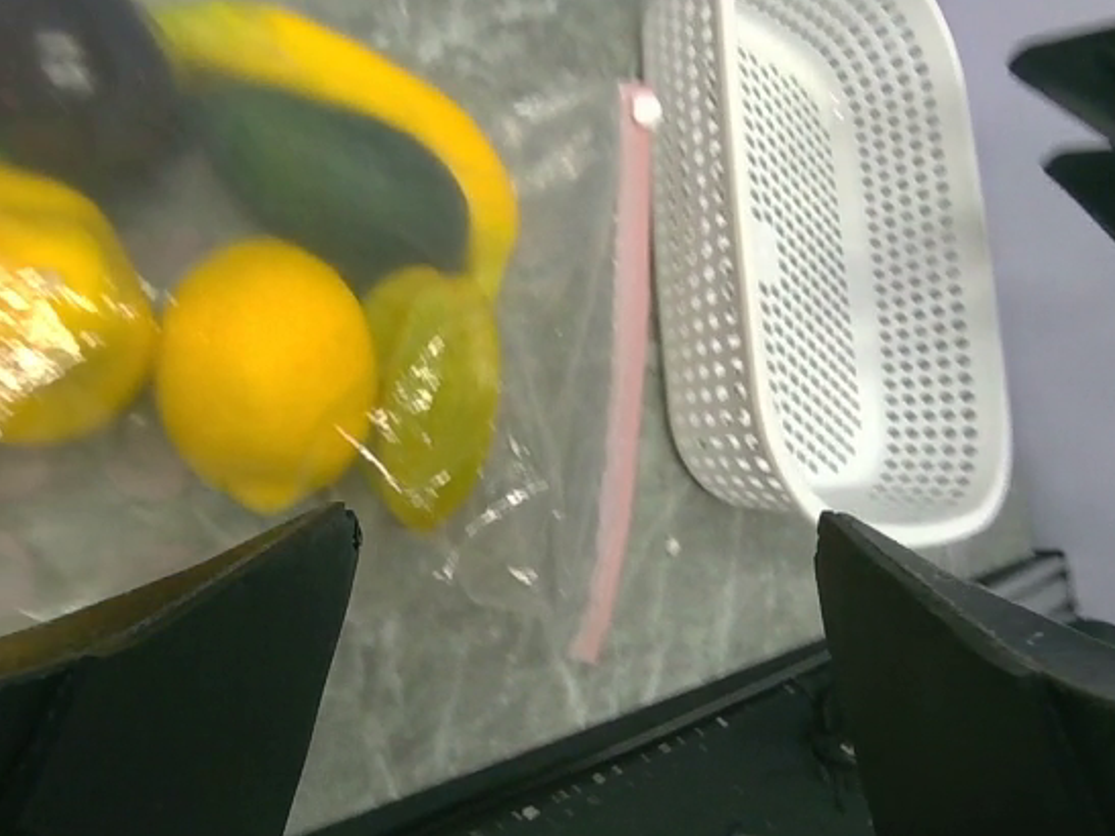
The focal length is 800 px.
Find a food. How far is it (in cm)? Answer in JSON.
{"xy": [60, 315], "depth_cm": 17.9}
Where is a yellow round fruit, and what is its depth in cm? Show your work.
Pixel: (268, 380)
Opposite edges: (203, 263), (329, 484)
Apparent size = √((329 - 203)² + (484 - 263)²) = 254 px
Actual size ≈ 7.7 cm
Distance from the camera = focal length × actual size / apparent size = 800 × 7.7 / 254 = 24.3 cm
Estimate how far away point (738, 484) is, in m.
0.390
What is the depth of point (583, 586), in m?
0.374
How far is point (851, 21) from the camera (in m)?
0.523
